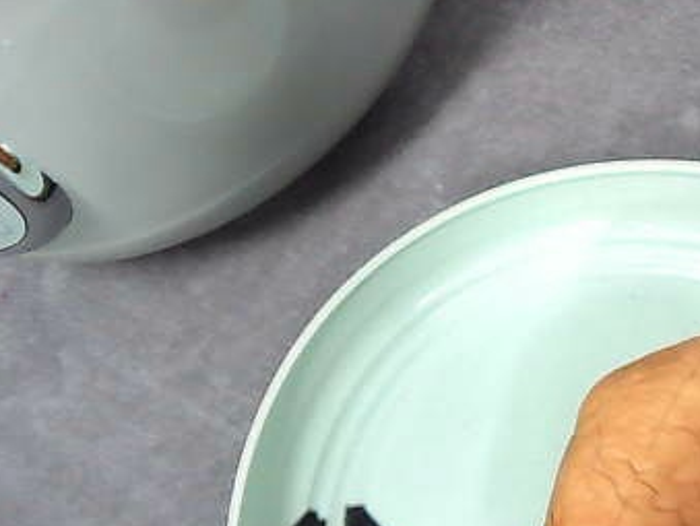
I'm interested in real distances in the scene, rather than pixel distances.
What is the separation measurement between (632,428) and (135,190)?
0.502 ft

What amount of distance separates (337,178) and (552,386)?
0.106 meters

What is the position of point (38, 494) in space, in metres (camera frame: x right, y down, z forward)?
(-0.104, 0.077, 0.308)

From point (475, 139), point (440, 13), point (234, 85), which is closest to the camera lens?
point (234, 85)

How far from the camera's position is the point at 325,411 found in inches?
10.61

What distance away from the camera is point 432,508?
25.7 centimetres

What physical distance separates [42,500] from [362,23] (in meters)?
0.185

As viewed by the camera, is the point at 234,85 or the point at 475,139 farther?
the point at 475,139

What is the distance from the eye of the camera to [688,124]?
28.4cm

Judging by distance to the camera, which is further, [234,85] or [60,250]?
[60,250]

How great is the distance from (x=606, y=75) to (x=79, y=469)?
213 millimetres

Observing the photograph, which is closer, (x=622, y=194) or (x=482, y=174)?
(x=622, y=194)

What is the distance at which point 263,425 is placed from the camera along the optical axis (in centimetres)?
25.9

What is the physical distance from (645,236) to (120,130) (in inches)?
5.74

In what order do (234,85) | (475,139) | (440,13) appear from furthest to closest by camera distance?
(440,13) > (475,139) > (234,85)

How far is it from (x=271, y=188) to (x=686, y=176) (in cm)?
12.2

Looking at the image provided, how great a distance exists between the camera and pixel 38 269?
1.148 feet

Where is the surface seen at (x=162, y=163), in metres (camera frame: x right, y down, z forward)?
(-0.053, -0.028, 0.265)

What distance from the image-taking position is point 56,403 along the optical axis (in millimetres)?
321

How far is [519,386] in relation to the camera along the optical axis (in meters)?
0.263

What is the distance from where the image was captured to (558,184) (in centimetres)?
26.1

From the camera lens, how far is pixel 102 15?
22.3cm

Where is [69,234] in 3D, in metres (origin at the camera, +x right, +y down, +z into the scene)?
(-0.085, -0.009, 0.282)
